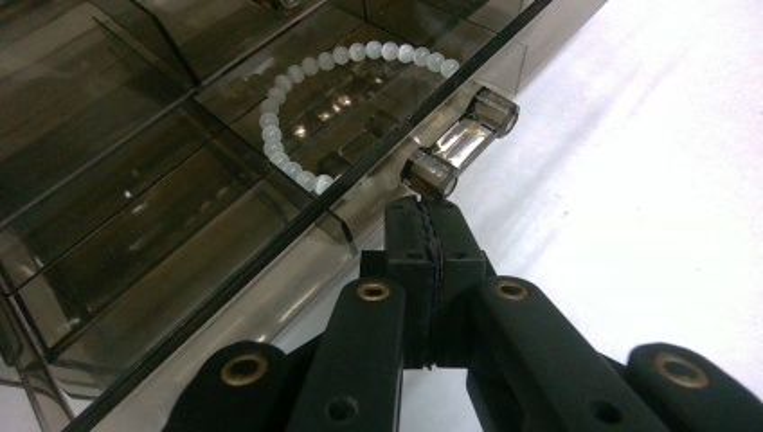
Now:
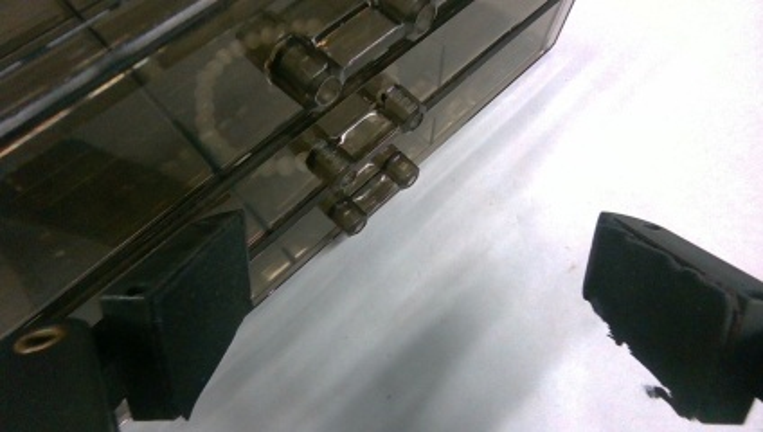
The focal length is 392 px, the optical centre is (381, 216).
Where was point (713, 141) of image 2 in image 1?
[697, 90]
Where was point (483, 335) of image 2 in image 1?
hidden
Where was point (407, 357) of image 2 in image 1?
hidden
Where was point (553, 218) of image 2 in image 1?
[542, 171]
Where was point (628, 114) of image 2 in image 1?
[609, 75]
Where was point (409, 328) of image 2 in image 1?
hidden
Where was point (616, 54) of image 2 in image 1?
[592, 26]
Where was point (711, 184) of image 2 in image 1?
[700, 129]
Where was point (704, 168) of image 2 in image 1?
[691, 115]
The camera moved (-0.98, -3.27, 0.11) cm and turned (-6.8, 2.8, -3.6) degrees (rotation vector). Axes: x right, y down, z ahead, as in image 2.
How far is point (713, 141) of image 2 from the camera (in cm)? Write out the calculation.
Same point in image 1: (697, 90)
Lens distortion: small
Without the rotation = (697, 90) rotated by (6.8, -2.8, 3.6) degrees = (688, 63)
Parallax in y = 63 - 141 = -78 px
Pixels from centre = 63 - 216 = -153 px
Depth = (focal length * move down - pixels from centre * move ahead) / parallax = (392 * (-3.27) - (-153) * 0.11) / (-78) = (-1281.84 - (-16.83)) / (-78) = -1265.01 / (-78) = 16.2 cm
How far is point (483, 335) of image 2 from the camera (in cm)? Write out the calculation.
Same point in image 1: hidden, so can't triangulate
Depth: about 13.6 cm
